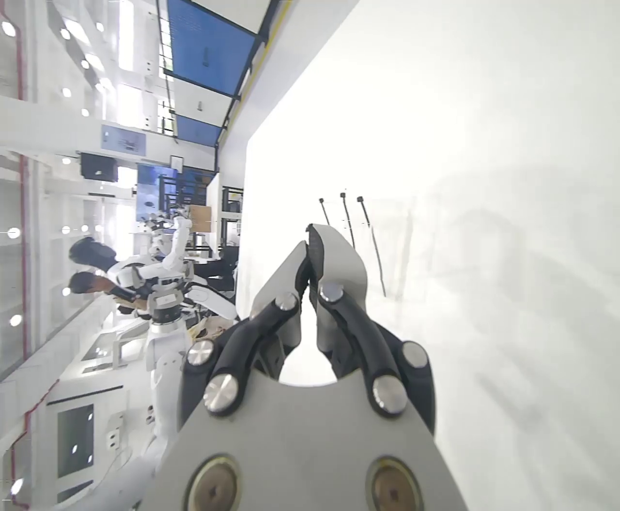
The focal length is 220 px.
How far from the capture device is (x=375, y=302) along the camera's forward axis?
224 millimetres

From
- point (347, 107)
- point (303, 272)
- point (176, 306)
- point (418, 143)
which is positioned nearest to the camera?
point (303, 272)

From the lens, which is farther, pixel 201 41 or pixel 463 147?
pixel 201 41

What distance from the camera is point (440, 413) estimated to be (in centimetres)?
16.3

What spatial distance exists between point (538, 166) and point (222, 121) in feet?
15.41

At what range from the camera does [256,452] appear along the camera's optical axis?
1.86 inches

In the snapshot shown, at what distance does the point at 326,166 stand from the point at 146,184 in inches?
192.21

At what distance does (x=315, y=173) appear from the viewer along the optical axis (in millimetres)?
336

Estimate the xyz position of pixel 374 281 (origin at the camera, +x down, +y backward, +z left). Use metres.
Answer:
(0.045, -0.225, -0.050)

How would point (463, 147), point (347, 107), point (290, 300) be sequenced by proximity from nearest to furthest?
point (290, 300), point (463, 147), point (347, 107)

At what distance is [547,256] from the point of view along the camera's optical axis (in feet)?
0.39

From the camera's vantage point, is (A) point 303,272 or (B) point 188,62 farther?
(B) point 188,62

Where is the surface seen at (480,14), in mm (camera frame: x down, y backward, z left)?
(-154, -147, -105)

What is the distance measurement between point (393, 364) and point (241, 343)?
0.155 ft

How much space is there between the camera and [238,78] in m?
2.92

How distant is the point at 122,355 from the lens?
4064 mm

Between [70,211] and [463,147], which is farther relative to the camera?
[70,211]

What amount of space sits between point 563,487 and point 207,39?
361.1 cm

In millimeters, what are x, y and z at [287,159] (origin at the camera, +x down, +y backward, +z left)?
(-157, -424, 77)

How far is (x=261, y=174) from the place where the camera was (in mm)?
562

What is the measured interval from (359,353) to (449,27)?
0.768 ft

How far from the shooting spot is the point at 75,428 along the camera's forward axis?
339.5 cm

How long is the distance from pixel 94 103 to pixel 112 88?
40.0 centimetres
